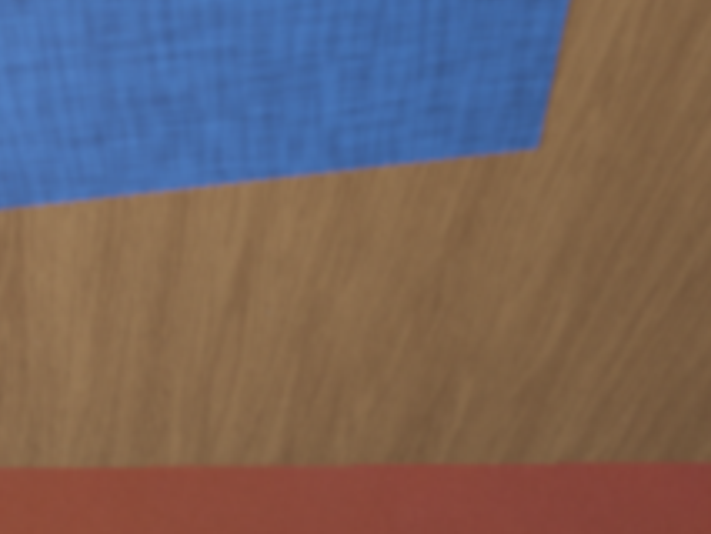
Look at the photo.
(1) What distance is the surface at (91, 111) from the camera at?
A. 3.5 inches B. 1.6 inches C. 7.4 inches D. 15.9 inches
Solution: D
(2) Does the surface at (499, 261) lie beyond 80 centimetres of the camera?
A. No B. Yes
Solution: A
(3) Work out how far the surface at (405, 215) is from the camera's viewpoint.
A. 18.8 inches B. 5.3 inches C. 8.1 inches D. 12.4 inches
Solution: A
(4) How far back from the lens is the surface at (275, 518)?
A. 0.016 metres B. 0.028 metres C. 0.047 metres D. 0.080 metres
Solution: D
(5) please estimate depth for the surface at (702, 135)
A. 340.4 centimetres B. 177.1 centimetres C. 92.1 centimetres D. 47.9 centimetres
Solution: D
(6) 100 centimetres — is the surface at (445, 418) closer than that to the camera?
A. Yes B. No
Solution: A
